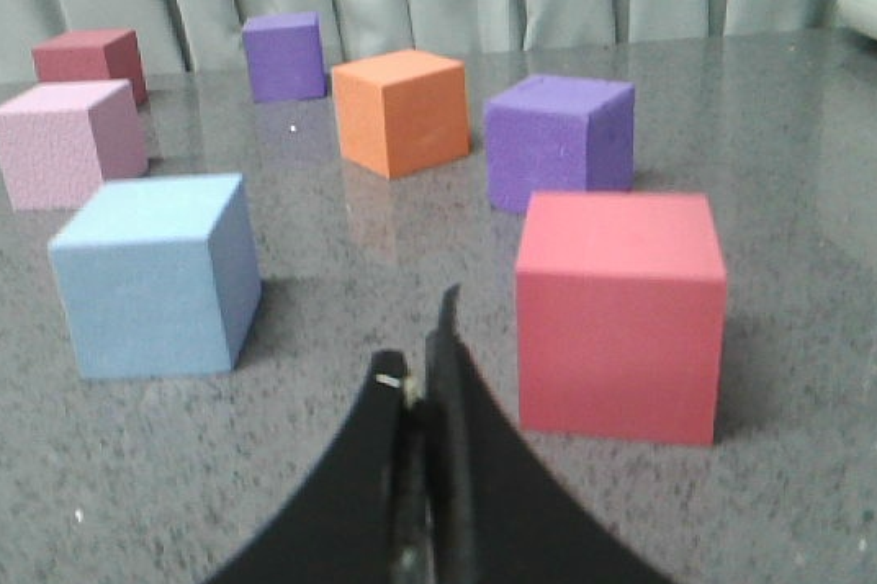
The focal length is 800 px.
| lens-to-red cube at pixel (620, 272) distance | 9.4 inches. |
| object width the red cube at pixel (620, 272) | 2.4 inches. |
